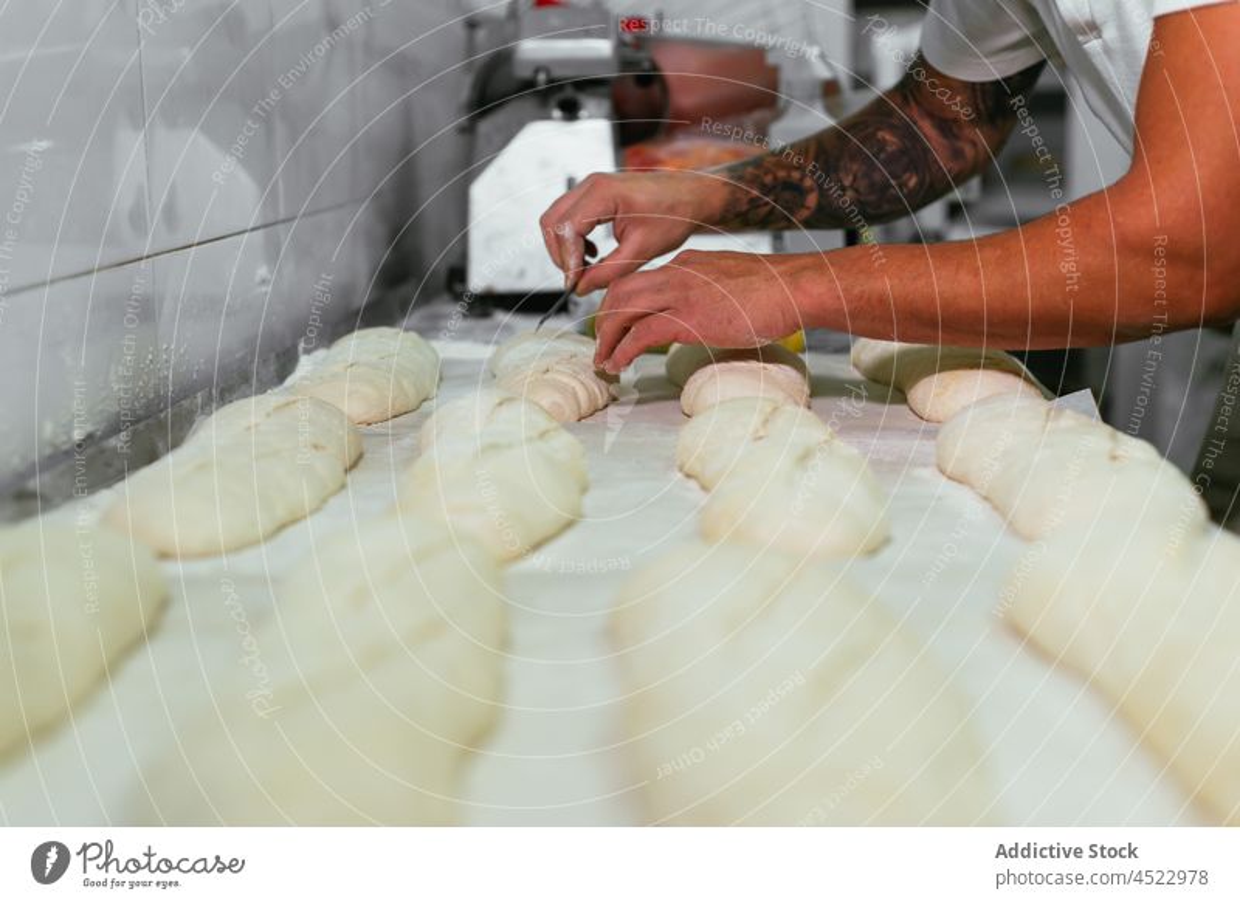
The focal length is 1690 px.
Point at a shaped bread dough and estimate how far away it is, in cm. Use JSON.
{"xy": [786, 699], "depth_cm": 51.0}
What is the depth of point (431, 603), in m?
0.546
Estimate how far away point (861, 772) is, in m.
0.490
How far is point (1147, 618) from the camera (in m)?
0.541
